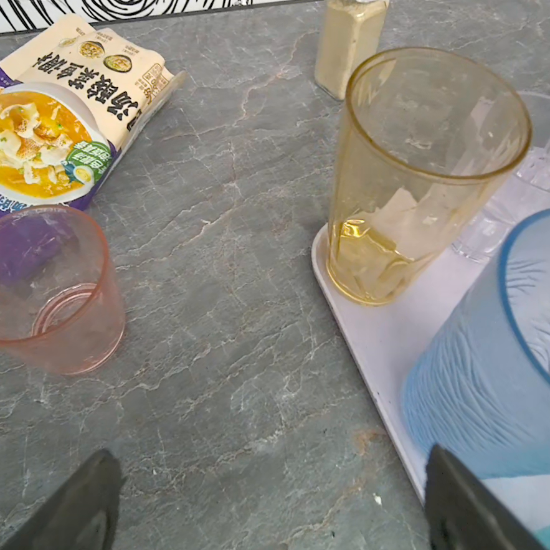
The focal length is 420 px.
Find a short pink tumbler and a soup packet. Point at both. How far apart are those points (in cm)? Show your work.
Short pink tumbler: at (63, 291), depth: about 28.5 cm
Soup packet: at (30, 135), depth: about 33.3 cm
Offset across the image: about 12.0 cm
Depth offset = 33.3 - 28.5 = 4.8 cm
Straight-line distance = sqrt(offset across the image^2 + depth offset^2) = sqrt(12.0^2 + 4.8^2) = 12.9 cm
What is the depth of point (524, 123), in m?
0.186
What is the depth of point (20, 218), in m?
0.225
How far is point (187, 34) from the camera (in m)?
0.447
